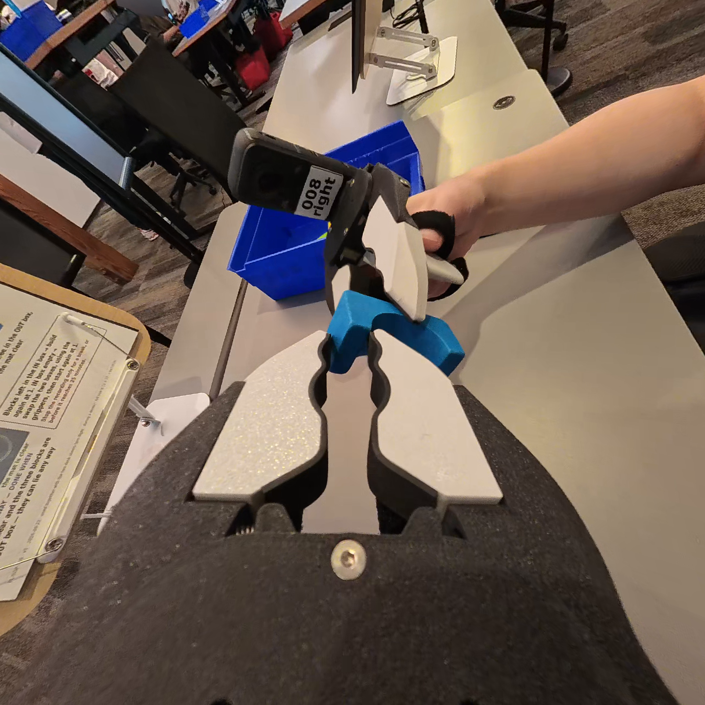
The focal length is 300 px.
For this image, is the camera closer to the surface at (480, 473) or not, when compared with the counter seen at (553, 400)?
1. Yes
2. No
1
Need the closer of the surface at (526, 689) and the surface at (198, 134) to the camera.
1. the surface at (198, 134)
2. the surface at (526, 689)
2
The surface at (72, 360) or the surface at (639, 109): which one is farther away from the camera?
1. the surface at (639, 109)
2. the surface at (72, 360)
2
closer to camera: the surface at (481, 370) or the surface at (688, 58)?
1. the surface at (481, 370)
2. the surface at (688, 58)
1
